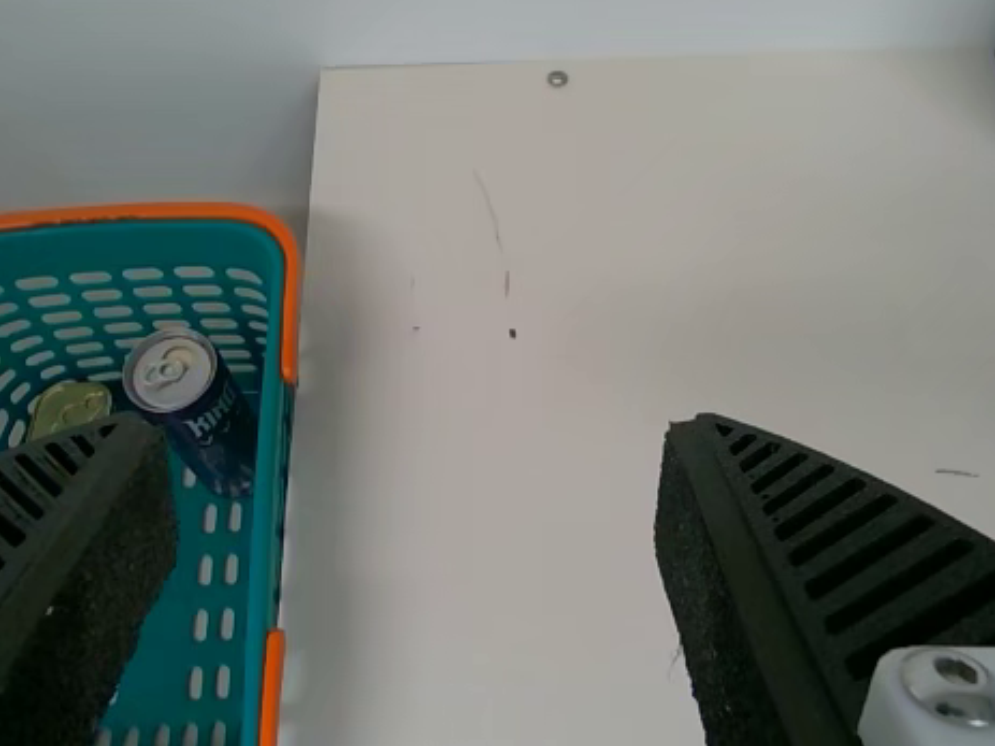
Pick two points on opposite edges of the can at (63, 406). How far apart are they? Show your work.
True span ≈ 5.9 cm
Edges: (33, 416), (111, 391)
Apparent span = √((111 − 33)² + (416 − 391)²) = 82 px
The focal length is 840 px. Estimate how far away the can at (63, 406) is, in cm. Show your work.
Depth = focal length × true span / apparent span = 840 × 5.9 / 82 = 60.4 cm
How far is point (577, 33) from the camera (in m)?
0.586
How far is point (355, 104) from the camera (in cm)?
59.0
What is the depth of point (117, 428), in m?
0.111
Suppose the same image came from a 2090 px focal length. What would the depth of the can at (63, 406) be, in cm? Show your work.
Depth = focal length × true span / apparent span = 2090 × 5.9 / 82 = 150.4 cm
